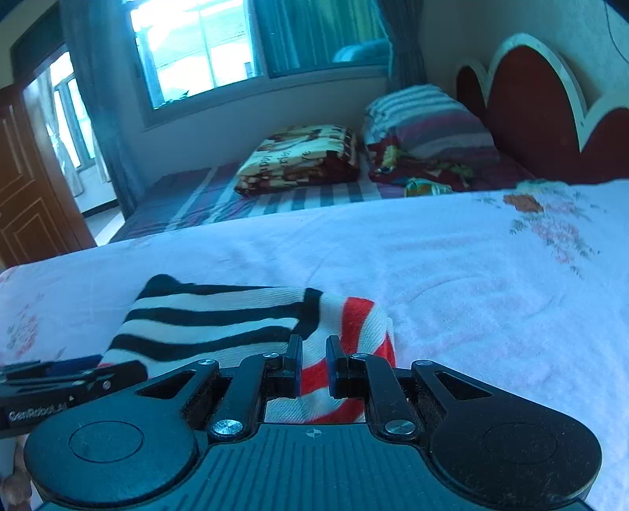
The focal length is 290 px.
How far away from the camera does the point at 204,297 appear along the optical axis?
247 millimetres

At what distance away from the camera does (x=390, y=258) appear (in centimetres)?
29.4

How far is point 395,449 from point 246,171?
1.192 metres

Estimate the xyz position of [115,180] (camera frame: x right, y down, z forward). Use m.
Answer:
(-1.331, -0.613, 1.563)

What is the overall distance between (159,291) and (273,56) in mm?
1763

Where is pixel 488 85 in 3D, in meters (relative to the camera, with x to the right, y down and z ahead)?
(0.855, -0.918, 1.031)

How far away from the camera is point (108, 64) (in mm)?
1145

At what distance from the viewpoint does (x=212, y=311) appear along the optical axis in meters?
0.233

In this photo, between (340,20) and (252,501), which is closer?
(252,501)

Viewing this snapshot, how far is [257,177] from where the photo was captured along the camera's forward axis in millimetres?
1127

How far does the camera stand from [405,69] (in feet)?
4.316

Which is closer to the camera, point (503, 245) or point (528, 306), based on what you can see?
point (528, 306)

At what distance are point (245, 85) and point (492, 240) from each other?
1701 millimetres

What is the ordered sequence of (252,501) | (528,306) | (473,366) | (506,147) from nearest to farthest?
(252,501), (473,366), (528,306), (506,147)

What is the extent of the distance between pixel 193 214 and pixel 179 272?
911mm

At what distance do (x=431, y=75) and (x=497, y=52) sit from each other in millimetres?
537

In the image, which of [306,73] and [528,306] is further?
[306,73]

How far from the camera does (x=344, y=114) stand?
1524 millimetres

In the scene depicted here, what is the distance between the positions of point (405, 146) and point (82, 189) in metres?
4.142

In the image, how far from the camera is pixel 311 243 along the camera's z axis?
33.9 cm

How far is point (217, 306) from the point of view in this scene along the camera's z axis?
0.236 metres

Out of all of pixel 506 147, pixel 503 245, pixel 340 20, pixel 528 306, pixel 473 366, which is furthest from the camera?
pixel 340 20

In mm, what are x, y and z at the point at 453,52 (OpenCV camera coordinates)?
(817, -1292, 1214)
